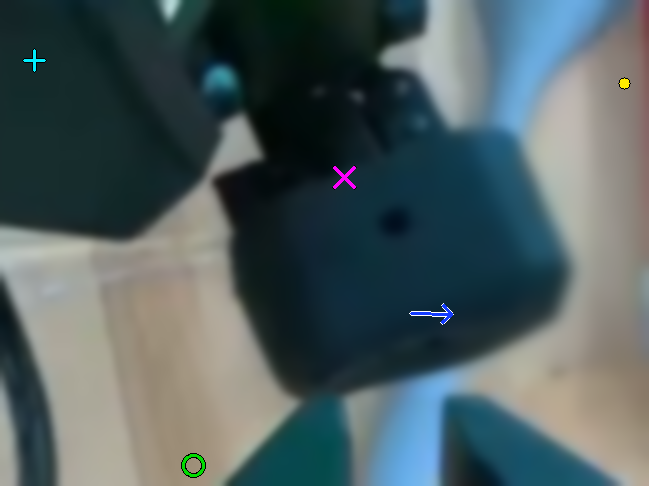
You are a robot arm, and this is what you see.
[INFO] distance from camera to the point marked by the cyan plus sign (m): 0.131
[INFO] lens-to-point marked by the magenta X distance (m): 0.230
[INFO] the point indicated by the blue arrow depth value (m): 0.213
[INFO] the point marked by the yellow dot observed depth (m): 0.327
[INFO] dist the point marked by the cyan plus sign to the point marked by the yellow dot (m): 0.236
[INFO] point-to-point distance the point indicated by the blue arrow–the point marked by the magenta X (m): 0.039
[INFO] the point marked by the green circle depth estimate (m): 0.326
